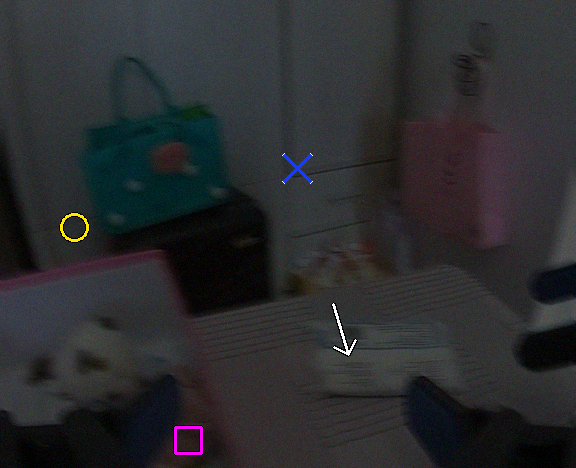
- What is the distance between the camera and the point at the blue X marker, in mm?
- 1250 mm
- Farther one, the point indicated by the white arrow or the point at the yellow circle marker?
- the point at the yellow circle marker
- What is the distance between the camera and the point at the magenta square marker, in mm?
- 285 mm
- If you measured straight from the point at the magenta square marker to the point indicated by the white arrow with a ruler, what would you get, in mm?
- 176 mm
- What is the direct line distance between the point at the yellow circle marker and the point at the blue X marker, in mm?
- 593 mm
